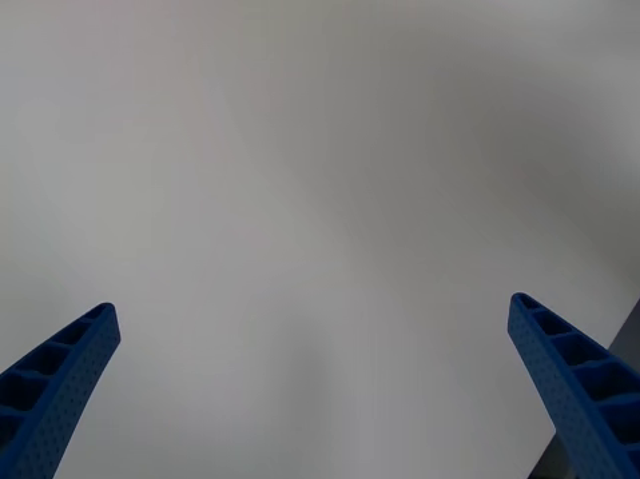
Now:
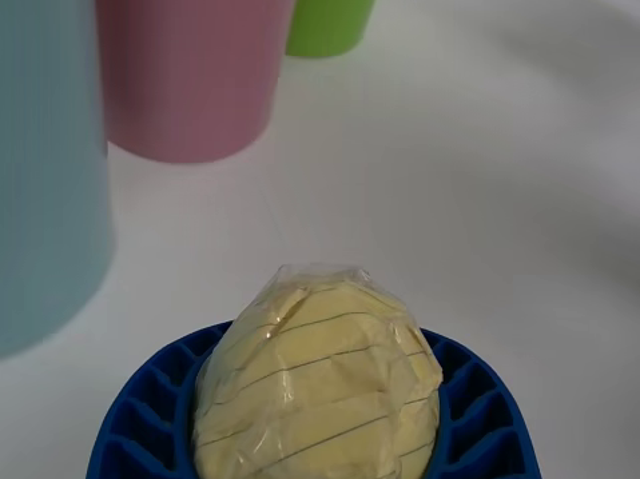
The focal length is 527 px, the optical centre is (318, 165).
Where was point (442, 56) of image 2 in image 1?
out of view
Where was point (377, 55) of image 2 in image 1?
out of view
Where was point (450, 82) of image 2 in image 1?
out of view
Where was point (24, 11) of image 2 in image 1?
out of view
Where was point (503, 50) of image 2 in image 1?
out of view
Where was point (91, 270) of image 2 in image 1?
out of view
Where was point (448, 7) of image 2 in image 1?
out of view
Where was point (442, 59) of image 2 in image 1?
out of view
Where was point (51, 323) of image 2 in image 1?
out of view
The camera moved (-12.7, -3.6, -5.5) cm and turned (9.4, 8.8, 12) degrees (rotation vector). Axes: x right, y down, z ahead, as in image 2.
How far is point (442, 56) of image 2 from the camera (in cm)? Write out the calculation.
Same point in image 1: out of view, so can't triangulate
Estimated depth: about 56.7 cm
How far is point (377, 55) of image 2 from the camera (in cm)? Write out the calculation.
Same point in image 1: out of view, so can't triangulate
Estimated depth: about 54.6 cm
